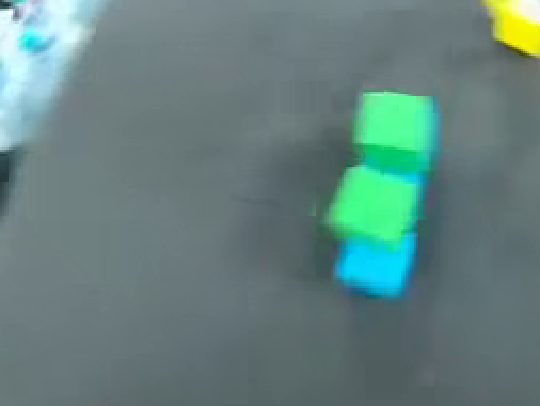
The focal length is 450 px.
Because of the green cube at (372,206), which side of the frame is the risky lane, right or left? right
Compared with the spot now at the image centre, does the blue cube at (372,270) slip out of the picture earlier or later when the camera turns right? later
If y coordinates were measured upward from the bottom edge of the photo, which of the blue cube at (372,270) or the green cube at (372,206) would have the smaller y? the blue cube
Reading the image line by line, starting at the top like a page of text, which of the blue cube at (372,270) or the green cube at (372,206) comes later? the blue cube
